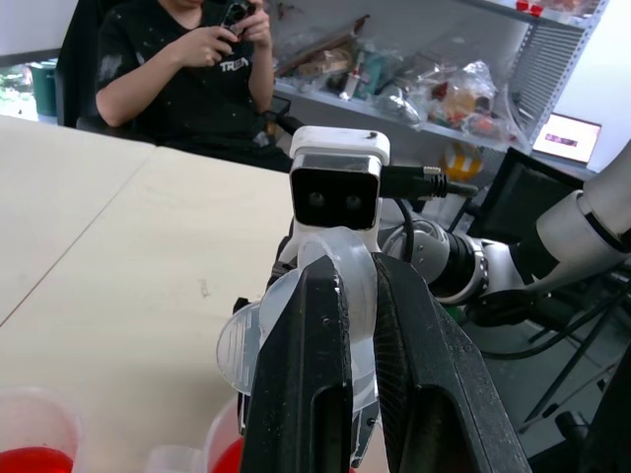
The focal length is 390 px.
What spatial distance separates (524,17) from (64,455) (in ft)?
5.297

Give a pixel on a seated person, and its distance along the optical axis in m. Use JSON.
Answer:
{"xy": [187, 68], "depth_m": 0.940}

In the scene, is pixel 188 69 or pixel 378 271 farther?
pixel 188 69

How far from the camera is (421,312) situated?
7.1 centimetres

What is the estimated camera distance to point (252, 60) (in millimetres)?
993

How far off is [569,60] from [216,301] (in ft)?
4.760

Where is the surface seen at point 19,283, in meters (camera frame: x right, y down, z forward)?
(-0.269, 0.040, 0.348)

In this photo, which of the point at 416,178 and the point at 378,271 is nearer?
the point at 378,271

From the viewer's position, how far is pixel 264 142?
42.62 inches

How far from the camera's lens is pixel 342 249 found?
0.099 m

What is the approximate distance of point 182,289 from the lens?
1.263 ft

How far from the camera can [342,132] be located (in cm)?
18.8

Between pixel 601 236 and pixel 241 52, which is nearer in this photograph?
pixel 601 236

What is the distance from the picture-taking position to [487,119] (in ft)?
4.607

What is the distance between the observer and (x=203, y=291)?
387 millimetres

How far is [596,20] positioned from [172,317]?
1.484 m

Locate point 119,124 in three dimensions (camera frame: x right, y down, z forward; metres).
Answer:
(-0.467, -0.272, 0.917)

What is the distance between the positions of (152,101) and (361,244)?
98.8 centimetres
